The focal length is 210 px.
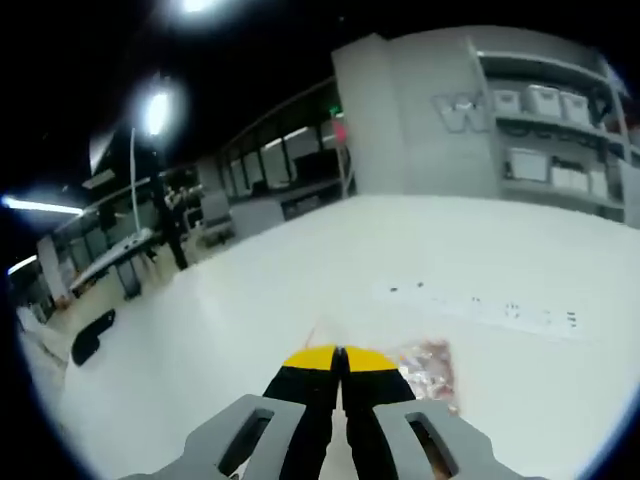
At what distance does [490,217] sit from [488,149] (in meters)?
1.99

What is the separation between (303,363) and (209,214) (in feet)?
10.42

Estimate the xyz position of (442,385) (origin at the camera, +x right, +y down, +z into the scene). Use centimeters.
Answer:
(7.9, 10.0, 11.8)

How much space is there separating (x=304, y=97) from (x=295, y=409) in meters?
3.85

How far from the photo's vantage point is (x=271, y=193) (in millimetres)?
2162

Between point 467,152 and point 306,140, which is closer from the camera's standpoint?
point 467,152

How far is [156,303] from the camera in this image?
0.32 metres

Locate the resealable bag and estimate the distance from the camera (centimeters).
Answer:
[432, 366], 13.8 centimeters

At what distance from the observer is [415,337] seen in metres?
0.18

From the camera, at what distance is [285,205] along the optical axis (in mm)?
2057

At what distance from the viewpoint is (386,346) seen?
0.581 ft

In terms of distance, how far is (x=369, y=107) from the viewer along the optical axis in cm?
203.9

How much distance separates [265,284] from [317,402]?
11.38 inches

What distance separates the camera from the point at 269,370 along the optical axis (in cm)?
16.9

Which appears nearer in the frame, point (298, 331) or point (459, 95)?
point (298, 331)

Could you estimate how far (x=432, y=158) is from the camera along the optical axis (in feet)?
6.85

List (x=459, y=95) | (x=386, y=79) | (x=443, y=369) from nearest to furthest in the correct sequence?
(x=443, y=369)
(x=459, y=95)
(x=386, y=79)

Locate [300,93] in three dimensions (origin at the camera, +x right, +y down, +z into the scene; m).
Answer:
(-0.574, -2.619, 2.821)
